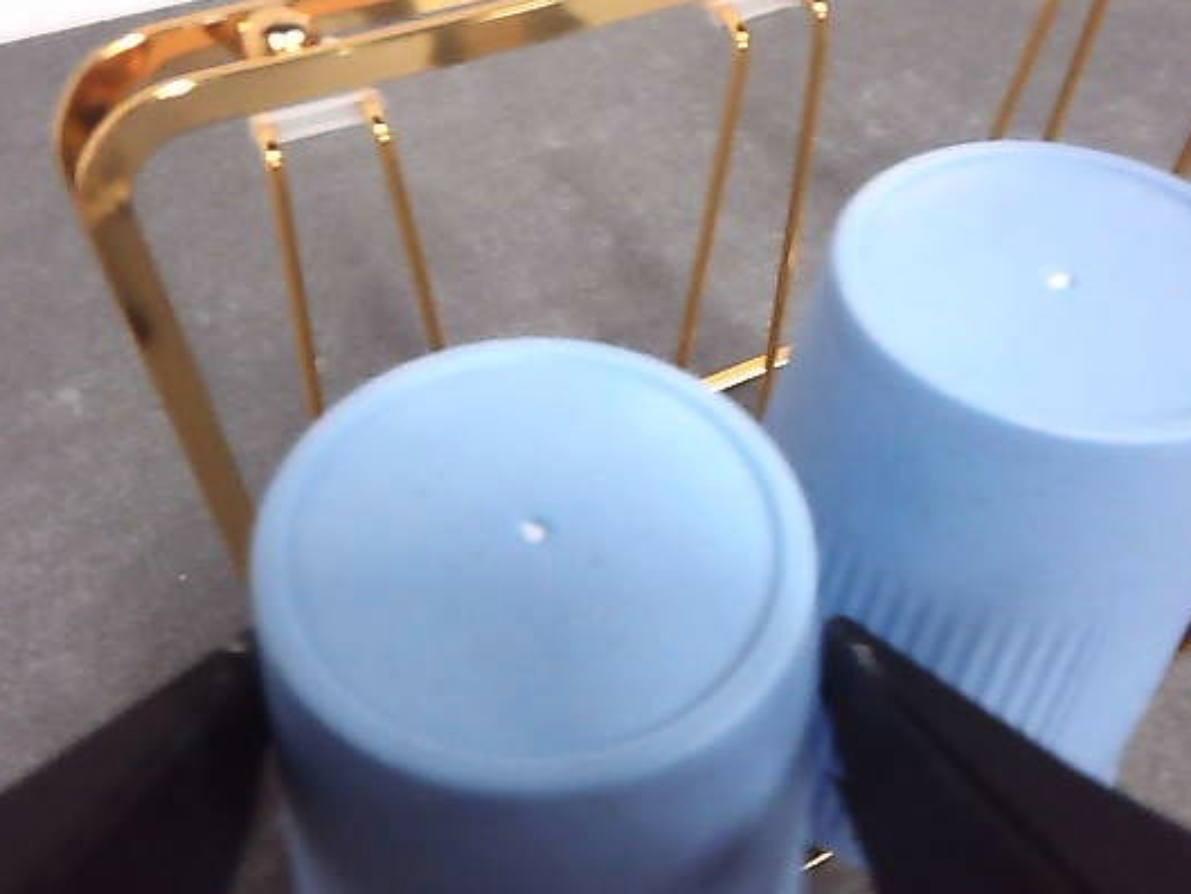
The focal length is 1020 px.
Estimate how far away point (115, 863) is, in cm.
8.6
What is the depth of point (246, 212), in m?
0.373
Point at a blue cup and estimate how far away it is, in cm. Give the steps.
Position in the image: (536, 575)
Edges: (260, 644), (813, 644)
Span in the image = 813 - 260 = 553 px
True span ≈ 5.1 cm
Depth = focal length × true span / span in the image = 1020 × 5.1 / 553 = 9.4 cm
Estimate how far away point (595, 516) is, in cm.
10.1
